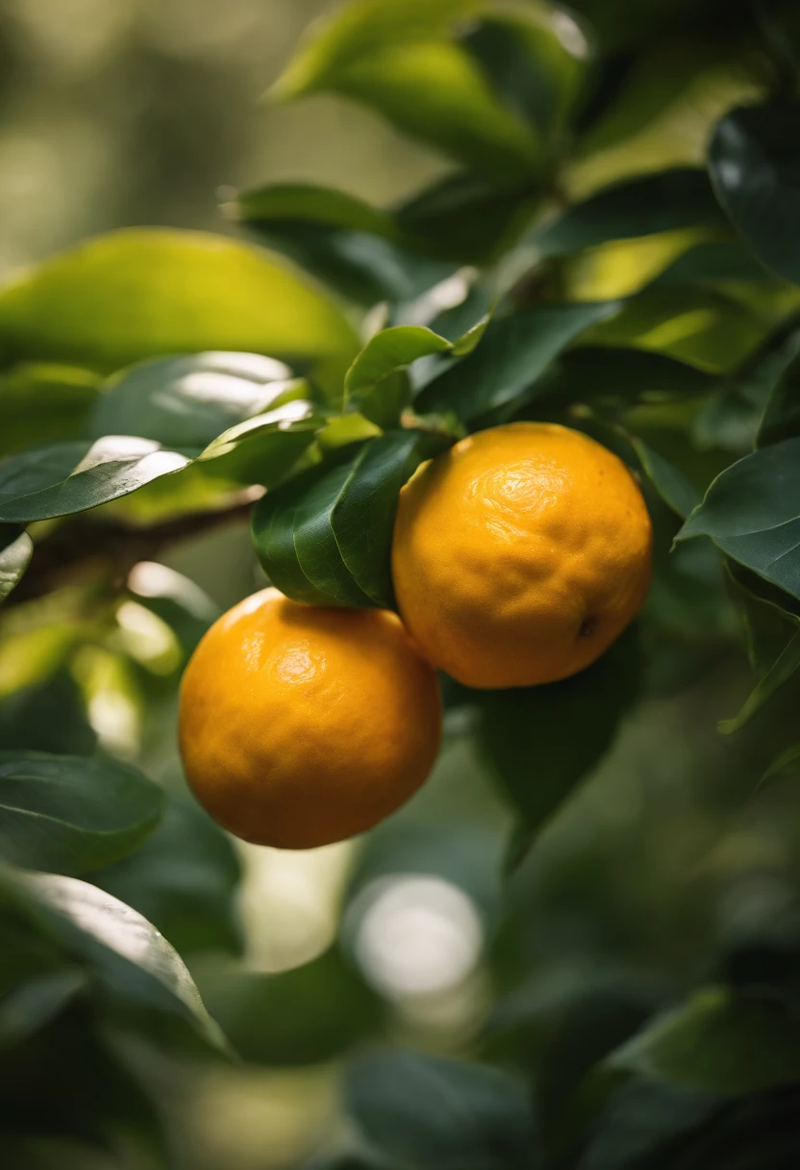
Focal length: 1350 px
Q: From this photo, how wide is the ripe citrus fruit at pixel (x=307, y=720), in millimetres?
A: It measures about 61 millimetres.
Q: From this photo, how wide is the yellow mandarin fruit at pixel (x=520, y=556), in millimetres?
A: It measures about 62 millimetres.
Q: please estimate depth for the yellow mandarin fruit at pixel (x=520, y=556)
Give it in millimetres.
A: It's about 301 millimetres away.
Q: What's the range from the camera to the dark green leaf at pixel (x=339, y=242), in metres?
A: Estimated at 0.420 metres.
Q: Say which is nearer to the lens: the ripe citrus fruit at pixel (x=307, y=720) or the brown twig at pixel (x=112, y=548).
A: I'd say the ripe citrus fruit.
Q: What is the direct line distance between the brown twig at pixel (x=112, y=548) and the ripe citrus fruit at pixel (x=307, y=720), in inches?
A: The distance is about 5.3 inches.
